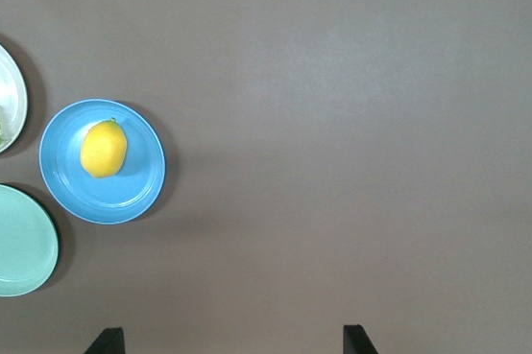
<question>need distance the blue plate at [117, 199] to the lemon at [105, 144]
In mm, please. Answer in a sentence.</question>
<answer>Measured point to point, the blue plate at [117, 199] and the lemon at [105, 144] are 112 mm apart.</answer>
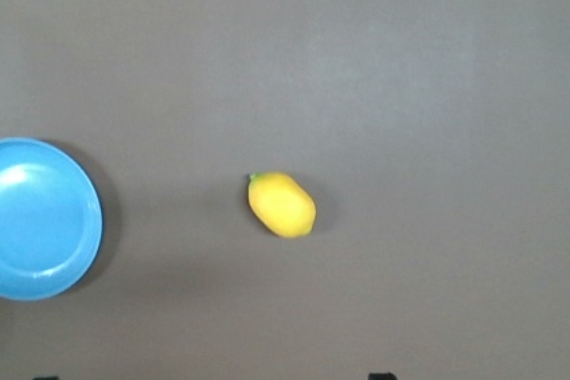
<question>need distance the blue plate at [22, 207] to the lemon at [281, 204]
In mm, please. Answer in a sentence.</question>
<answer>Measured point to point, the blue plate at [22, 207] and the lemon at [281, 204] are 327 mm apart.</answer>
